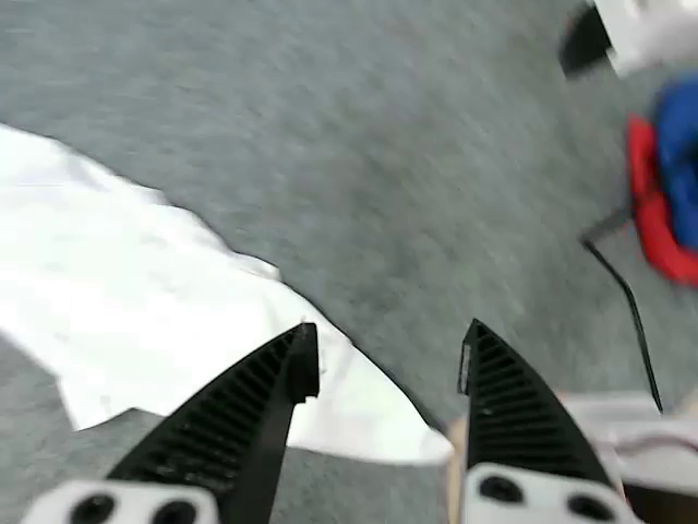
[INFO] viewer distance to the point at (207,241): 0.374 m
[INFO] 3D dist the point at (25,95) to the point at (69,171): 0.083 m
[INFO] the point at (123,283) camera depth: 0.363 m
